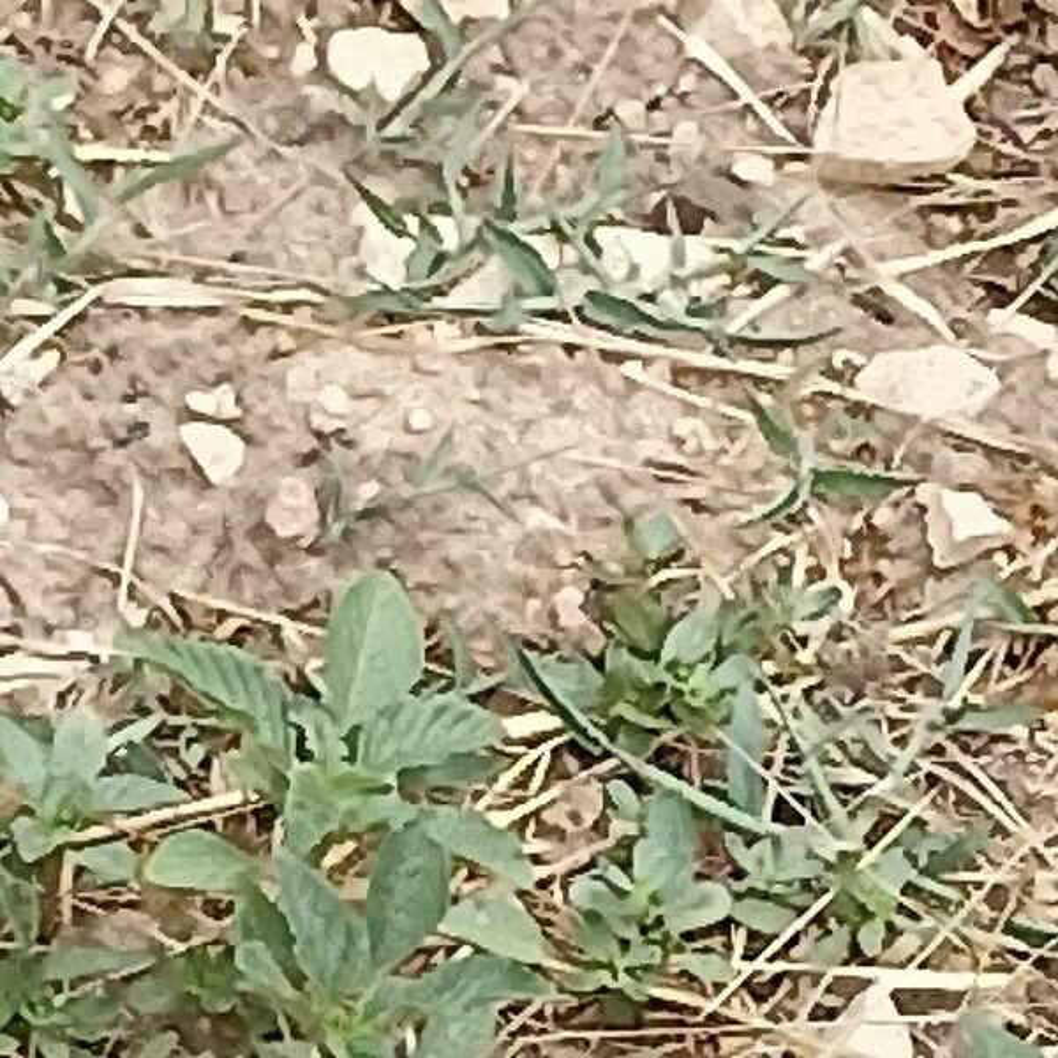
If I drew a straight line from the white rock near [891, 124] to the green plant near [815, 469], how long would it be, in inches?
Roughly 4.8 in.
Can you measure the narrow green leaf near [640, 764] to the spot at pixel [648, 62], in inches?
Roughly 9.2 in.
In this picture, how far from the camera is the narrow green leaf near [640, 764], in inches?
Roughly 39.6 in.
How far is the spot at pixel [71, 415] from where the picture was taken, in inches?
Roughly 40.8 in.
